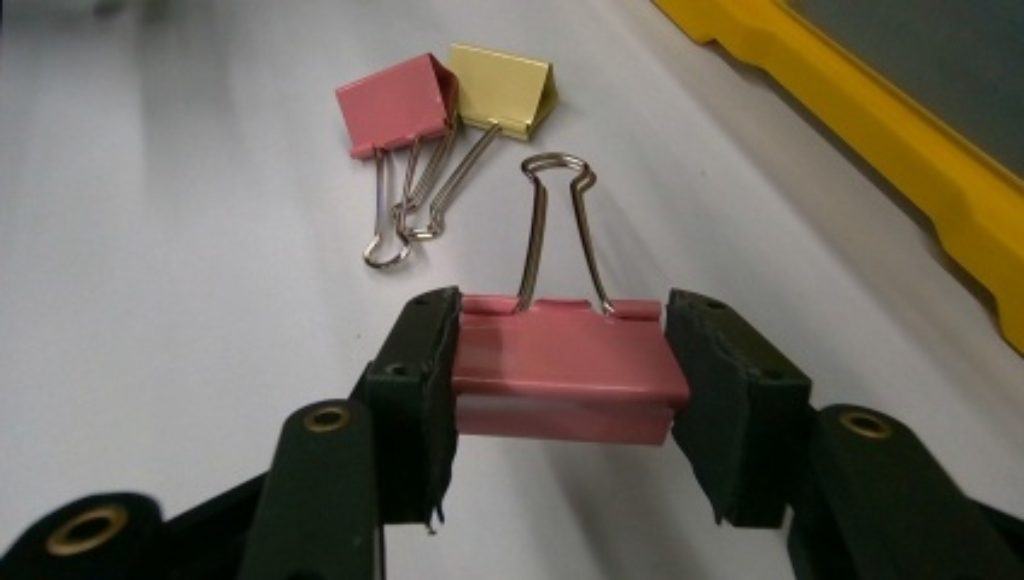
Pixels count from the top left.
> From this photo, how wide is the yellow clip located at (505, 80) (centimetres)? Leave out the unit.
2.4
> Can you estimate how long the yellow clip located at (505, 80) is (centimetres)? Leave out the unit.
3.6
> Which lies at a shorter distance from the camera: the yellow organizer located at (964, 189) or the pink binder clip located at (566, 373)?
pink binder clip
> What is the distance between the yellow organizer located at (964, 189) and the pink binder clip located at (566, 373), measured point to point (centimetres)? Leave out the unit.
12.6
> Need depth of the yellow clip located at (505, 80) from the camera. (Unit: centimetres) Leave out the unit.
18.4
